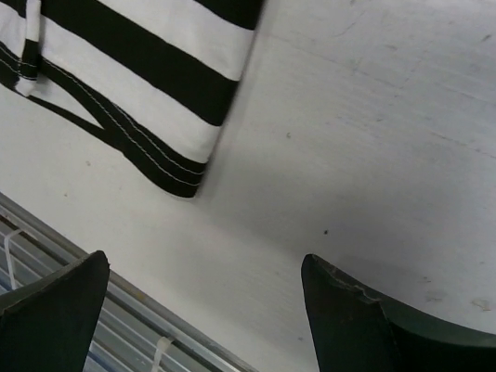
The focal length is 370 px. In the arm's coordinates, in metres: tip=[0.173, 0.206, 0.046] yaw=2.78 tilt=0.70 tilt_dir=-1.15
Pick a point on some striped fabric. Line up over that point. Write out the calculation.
Striped fabric: pixel (141, 69)
Where the gripper would land: (243, 231)
Offset right in the image ≈ -0.053 m
Offset up in the image ≈ 0.072 m
Image right, in the arm's axes = (cos(yaw), sin(yaw)) = (cos(2.78), sin(2.78)) = (-0.935, 0.354)
Image up, in the arm's axes = (-sin(yaw), cos(yaw)) = (-0.354, -0.935)
Move = offset right × image right + offset up × image up = -0.053 × (-0.935, 0.354) + 0.072 × (-0.354, -0.935) = (0.024, -0.086) m
Goal = tip + move = (0.173, 0.206) + (0.024, -0.086) = (0.197, 0.120) m
Length of the move = √(0.024² + (-0.086)²) = 0.089 m
Lined up already (within 0.02 m)? 0.089 ≥ 0.02, so no
